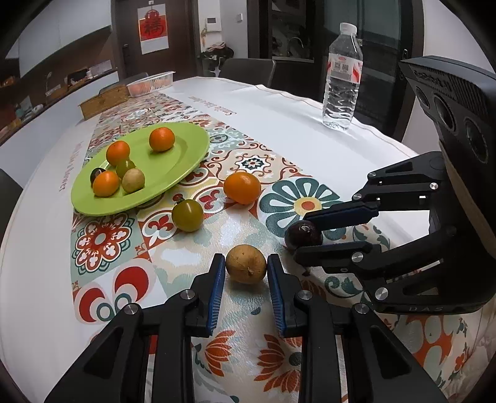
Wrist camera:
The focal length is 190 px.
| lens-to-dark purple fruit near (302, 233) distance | 0.130 m |
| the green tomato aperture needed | 0.028 m |
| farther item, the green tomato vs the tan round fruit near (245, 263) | the green tomato |
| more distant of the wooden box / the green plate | the wooden box |
